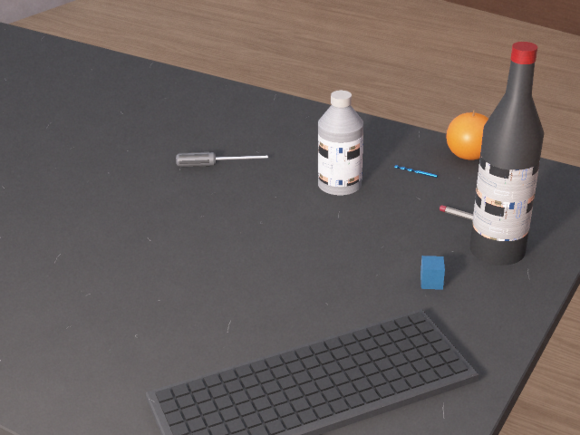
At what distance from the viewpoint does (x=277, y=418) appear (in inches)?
38.94

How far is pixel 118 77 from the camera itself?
5.767 ft

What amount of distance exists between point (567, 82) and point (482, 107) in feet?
1.294

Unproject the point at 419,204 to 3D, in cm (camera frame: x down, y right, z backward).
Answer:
(-2.0, 19.3, -136.8)

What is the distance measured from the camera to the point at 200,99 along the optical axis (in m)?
1.674

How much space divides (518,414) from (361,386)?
1054 mm

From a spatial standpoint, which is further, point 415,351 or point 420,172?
point 420,172

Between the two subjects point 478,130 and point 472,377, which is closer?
point 472,377

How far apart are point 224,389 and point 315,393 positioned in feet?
0.338

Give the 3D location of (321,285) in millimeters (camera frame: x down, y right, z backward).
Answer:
(89, 41, -1208)

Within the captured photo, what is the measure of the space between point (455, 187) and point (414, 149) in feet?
0.418

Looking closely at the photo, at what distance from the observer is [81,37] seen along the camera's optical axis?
12.312 ft

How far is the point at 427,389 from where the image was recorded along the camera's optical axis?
40.34 inches

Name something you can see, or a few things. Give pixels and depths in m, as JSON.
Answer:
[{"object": "bottle", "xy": [340, 147], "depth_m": 1.346}]

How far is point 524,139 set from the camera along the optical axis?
3.719 ft

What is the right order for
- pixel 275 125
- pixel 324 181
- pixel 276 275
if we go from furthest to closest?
1. pixel 275 125
2. pixel 324 181
3. pixel 276 275

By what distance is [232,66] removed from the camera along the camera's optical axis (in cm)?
349.0

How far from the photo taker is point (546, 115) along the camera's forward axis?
122.63 inches
